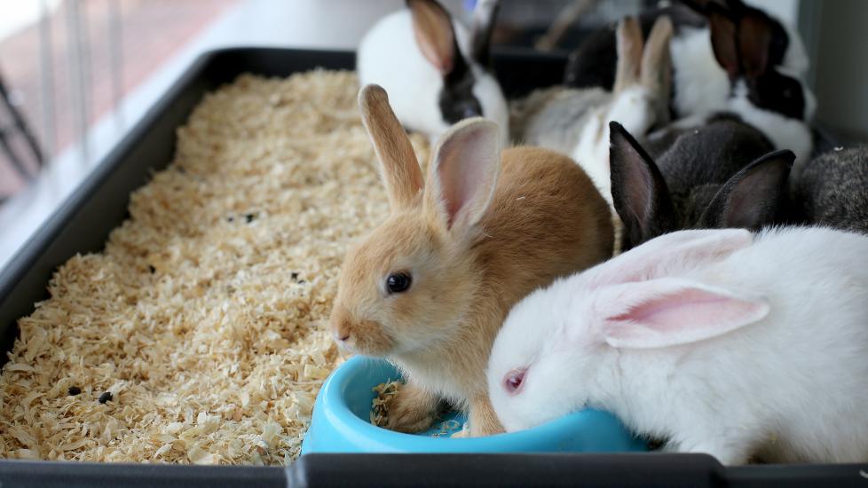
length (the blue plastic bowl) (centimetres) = 15
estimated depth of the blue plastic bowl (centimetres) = 64
